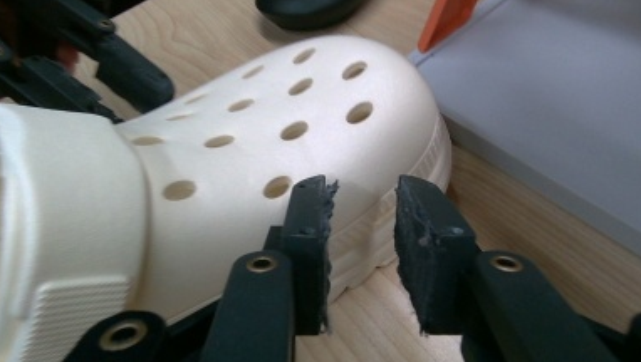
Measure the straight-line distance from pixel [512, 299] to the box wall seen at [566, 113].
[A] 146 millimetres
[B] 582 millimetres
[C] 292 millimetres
A
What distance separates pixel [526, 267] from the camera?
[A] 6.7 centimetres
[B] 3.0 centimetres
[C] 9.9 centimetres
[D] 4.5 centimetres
A
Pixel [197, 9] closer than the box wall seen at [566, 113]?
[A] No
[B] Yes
A
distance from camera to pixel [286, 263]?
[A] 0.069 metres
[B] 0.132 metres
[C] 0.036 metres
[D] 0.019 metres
A
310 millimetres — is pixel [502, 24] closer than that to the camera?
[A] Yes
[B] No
A
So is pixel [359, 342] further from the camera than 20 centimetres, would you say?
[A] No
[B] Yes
A
